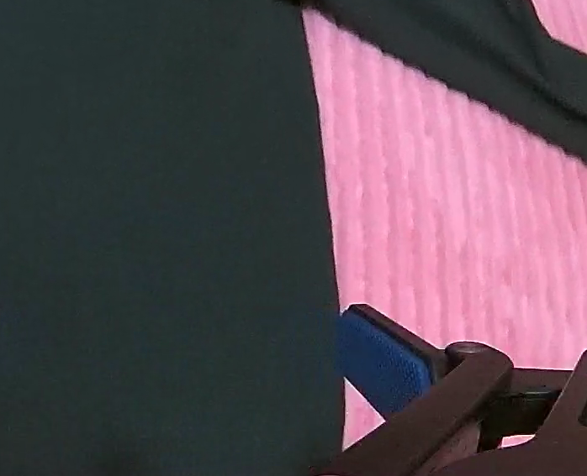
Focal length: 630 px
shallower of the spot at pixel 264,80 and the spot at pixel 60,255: the spot at pixel 60,255
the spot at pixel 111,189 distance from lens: 0.407 m
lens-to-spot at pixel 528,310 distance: 0.465 m
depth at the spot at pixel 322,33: 0.501 m
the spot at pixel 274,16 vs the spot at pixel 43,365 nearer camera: the spot at pixel 43,365
